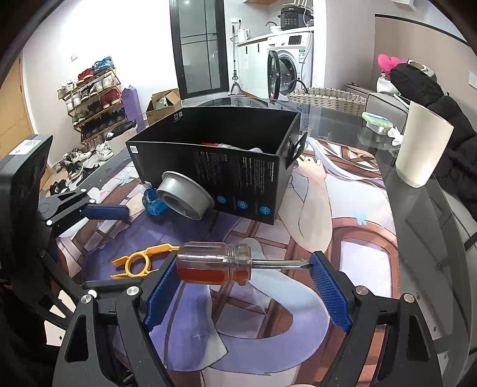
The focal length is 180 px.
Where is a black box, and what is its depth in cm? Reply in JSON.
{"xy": [227, 167], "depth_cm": 14.3}
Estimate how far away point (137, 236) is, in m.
0.167
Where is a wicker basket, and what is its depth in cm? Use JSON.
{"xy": [325, 97], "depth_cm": 69.4}
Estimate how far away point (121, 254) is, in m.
0.152
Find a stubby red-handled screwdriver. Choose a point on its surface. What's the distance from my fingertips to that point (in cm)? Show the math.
Where the fingertips would meet: pixel (248, 256), depth ≈ 12.9 cm
Stubby red-handled screwdriver: pixel (218, 263), depth ≈ 9.6 cm
Forward = object depth - fingertip depth = 9.6 - 12.9 = -3.3 cm
Right of the fingertips ≈ -1.7 cm
Down from the fingertips ≈ -0.5 cm
Straight-line distance = √(forward² + right² + down²) = √((-3.3)² + (-1.7)² + (-0.5)²) = 3.7 cm
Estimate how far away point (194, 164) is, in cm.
15.5
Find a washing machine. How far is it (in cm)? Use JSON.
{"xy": [292, 59], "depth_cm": 99.2}
